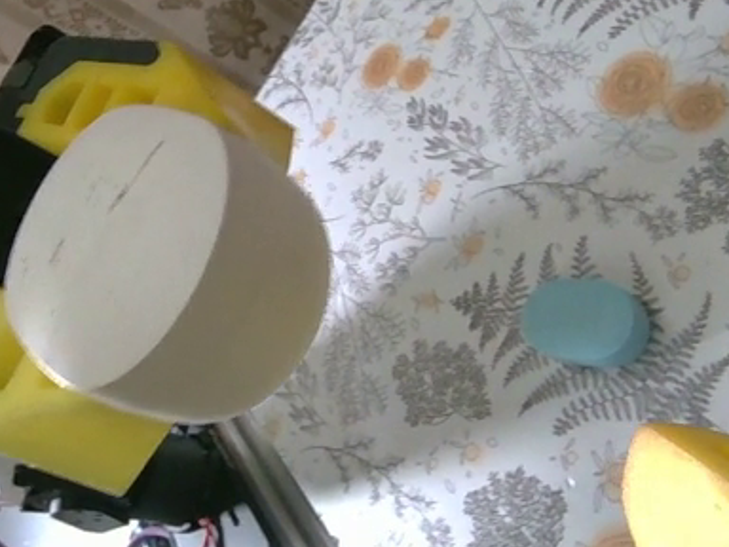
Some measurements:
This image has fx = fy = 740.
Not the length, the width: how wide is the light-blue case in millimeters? 61 mm
